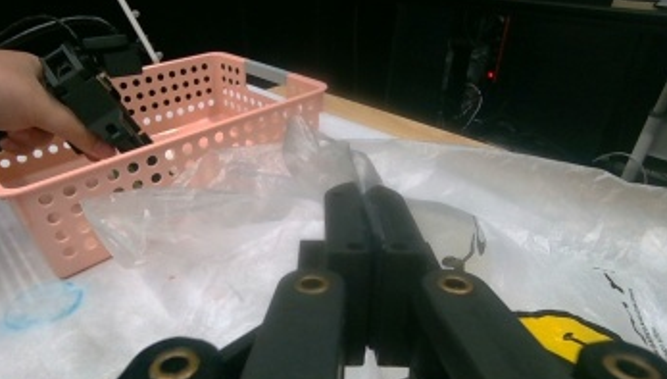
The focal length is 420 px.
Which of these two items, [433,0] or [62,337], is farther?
[433,0]

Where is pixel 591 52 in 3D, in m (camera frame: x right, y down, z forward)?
(0.938, -0.496, 1.551)

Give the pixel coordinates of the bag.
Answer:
(543, 226)

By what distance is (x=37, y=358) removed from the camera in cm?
24.4

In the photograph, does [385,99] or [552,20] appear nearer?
[552,20]

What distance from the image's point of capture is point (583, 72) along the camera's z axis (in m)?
1.587

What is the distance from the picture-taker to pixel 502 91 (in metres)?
1.943

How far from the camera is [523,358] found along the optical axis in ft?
0.180

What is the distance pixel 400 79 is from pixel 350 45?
0.228 m

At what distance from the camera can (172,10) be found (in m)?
1.088

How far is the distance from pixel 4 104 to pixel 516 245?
395 mm

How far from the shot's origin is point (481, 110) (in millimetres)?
1961

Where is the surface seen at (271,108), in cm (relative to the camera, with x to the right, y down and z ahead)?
(-5.6, -7.3, 38.0)

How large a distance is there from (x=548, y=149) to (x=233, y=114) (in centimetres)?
158.2

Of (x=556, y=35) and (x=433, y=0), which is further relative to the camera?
(x=556, y=35)

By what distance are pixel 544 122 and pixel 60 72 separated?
1832mm

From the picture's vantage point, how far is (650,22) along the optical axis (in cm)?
86.0

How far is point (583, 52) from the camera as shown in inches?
62.01
